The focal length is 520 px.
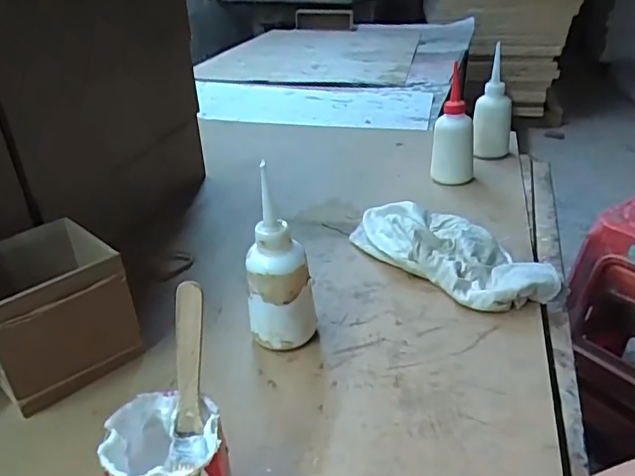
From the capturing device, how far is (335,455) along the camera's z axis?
0.386 m

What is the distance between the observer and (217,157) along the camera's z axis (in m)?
0.872

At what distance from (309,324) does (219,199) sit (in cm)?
37.6

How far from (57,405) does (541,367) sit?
412 mm

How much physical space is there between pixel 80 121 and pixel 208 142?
12.29 inches

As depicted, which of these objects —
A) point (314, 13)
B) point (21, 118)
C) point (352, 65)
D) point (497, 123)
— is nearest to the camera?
point (21, 118)

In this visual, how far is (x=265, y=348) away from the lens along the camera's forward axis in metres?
0.485

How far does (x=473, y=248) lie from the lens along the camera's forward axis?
552 mm

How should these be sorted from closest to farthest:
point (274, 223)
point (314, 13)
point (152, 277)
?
point (274, 223), point (152, 277), point (314, 13)

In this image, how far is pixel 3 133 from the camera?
50.3 centimetres

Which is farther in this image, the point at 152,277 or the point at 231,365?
the point at 152,277

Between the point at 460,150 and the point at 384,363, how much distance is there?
0.498 metres

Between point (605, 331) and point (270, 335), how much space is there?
125.5cm

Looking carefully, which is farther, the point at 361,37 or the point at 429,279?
the point at 361,37

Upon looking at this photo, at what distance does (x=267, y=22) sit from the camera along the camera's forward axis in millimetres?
2554

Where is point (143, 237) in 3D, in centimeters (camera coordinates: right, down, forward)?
(-20.4, -0.1, 61.3)

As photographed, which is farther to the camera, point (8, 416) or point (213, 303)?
point (213, 303)

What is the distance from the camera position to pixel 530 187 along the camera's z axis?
0.793 metres

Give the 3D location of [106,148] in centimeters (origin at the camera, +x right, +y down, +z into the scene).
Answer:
(-24.7, -10.5, 61.5)

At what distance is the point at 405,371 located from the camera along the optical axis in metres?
0.454

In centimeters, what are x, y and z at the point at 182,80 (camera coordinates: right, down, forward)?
(-18.9, -22.1, 73.3)

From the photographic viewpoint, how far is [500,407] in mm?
412

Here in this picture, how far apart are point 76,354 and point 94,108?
0.303 metres
